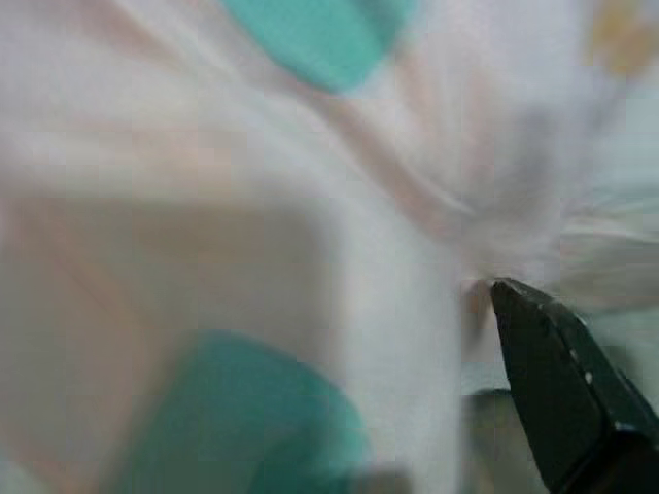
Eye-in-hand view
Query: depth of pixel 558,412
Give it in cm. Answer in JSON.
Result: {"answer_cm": 7.7}
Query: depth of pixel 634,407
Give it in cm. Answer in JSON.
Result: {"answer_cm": 6.8}
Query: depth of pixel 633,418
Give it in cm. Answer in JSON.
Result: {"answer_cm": 6.6}
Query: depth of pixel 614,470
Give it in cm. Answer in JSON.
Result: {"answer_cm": 6.7}
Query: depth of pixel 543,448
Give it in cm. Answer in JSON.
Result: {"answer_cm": 8.1}
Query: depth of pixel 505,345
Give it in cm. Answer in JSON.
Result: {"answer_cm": 10.0}
